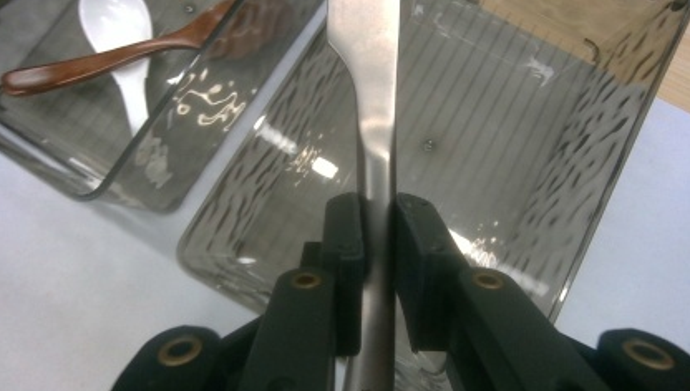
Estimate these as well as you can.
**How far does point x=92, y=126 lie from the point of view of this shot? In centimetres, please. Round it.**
24

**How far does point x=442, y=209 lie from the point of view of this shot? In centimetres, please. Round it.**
23

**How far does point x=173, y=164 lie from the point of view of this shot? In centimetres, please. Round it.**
20

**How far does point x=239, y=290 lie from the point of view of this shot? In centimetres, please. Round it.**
16

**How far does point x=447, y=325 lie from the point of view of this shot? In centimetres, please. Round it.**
8

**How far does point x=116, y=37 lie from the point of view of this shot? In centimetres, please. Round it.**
23

